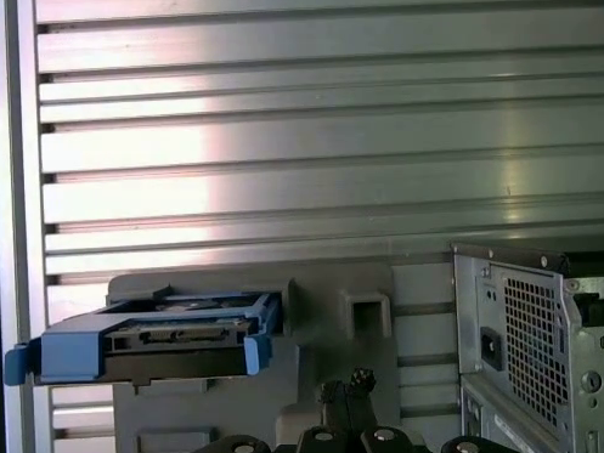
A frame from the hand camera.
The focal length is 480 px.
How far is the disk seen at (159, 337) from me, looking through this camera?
~0.223 meters
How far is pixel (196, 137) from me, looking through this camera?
~0.377 meters
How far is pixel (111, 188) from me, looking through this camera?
~0.379 meters
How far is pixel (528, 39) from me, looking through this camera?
~0.373 meters
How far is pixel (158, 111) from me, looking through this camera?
~0.378 meters
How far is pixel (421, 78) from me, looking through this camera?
~0.375 meters
